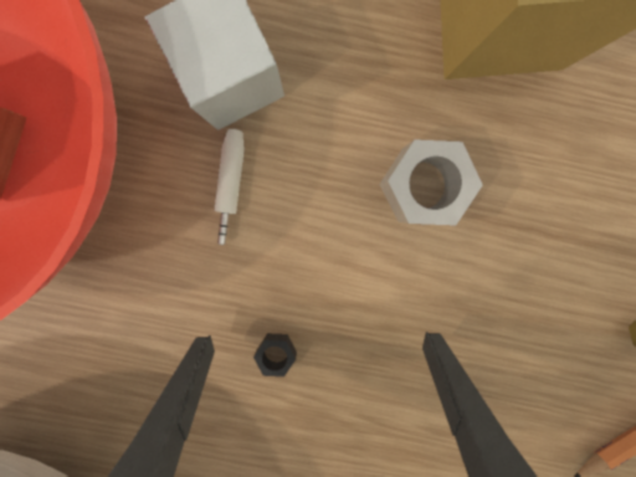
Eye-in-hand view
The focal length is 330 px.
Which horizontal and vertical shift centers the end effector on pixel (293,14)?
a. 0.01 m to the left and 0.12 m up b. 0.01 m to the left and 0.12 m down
a
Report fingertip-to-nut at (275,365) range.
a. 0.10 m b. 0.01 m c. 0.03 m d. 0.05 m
c
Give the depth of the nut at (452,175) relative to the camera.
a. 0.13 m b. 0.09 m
a
